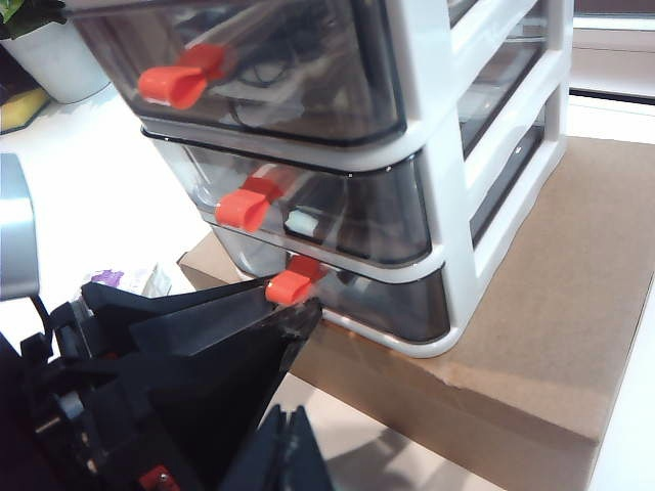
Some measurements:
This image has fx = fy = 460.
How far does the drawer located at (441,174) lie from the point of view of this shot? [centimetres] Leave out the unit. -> 14.8
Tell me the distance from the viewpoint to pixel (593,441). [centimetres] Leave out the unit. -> 15.9
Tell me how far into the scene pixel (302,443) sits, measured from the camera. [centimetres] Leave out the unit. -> 8.4
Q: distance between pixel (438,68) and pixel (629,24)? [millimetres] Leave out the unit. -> 520
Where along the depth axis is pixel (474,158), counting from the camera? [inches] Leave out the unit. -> 7.1
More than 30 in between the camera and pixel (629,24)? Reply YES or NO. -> NO.
